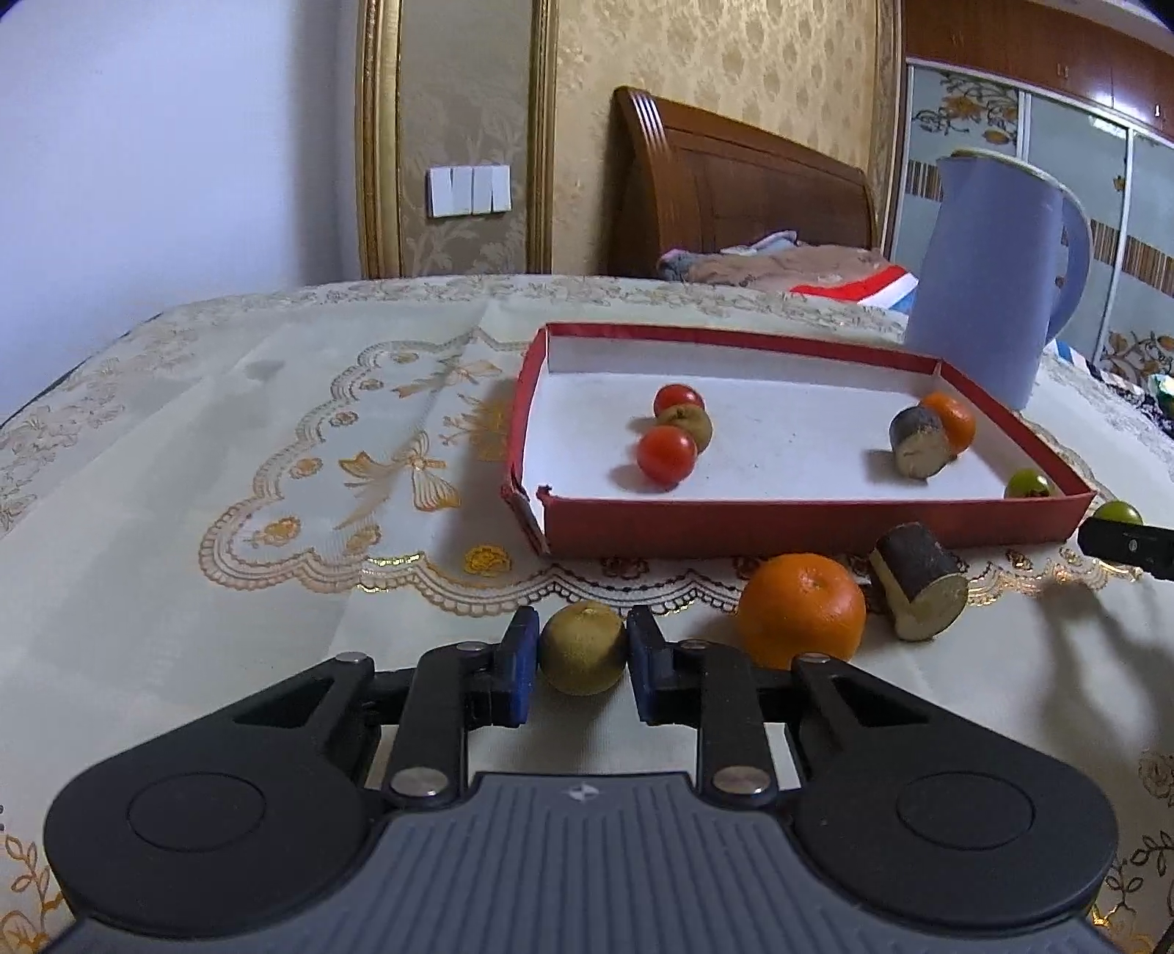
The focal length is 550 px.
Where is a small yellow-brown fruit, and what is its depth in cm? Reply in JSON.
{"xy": [584, 646], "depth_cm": 13.7}
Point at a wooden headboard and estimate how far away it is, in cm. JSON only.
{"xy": [734, 191], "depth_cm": 135.1}
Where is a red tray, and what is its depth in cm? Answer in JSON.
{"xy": [808, 522], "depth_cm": 20.0}
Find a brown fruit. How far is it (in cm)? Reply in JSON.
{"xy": [687, 424], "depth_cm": 26.6}
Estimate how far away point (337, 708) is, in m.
0.075
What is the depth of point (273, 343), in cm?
42.3
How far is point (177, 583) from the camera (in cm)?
18.4
